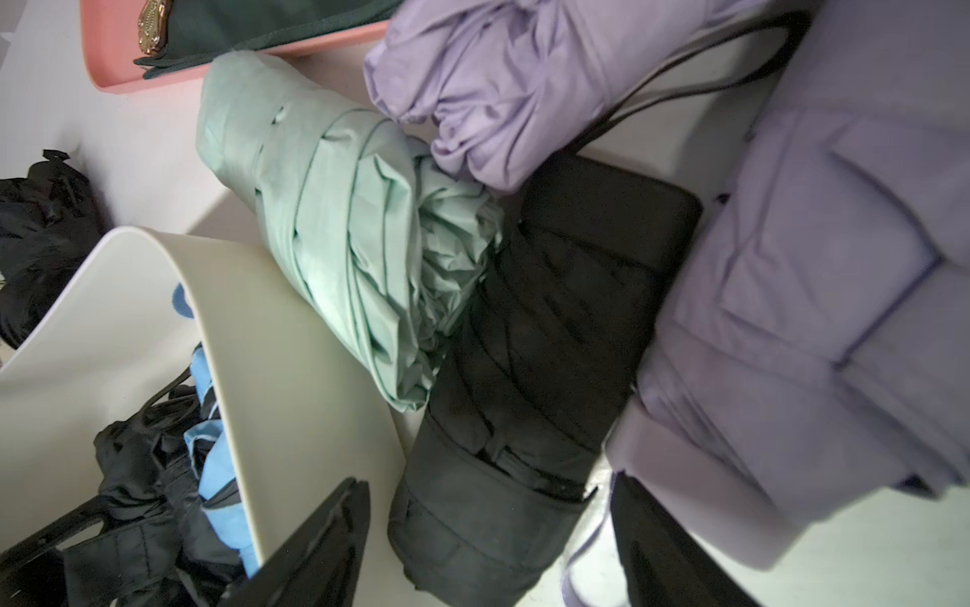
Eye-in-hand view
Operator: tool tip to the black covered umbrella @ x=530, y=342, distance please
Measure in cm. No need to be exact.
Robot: 4
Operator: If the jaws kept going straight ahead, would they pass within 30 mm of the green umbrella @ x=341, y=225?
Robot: nope
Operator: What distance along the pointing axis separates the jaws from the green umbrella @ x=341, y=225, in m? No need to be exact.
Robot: 0.04
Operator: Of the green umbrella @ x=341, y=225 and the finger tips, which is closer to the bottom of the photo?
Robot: the finger tips
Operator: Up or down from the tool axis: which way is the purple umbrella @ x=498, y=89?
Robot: up
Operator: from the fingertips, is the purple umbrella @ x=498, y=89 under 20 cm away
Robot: yep
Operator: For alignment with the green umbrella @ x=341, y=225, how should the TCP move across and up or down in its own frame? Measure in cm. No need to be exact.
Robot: left 5; up 6
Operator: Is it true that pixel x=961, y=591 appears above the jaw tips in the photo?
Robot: nope
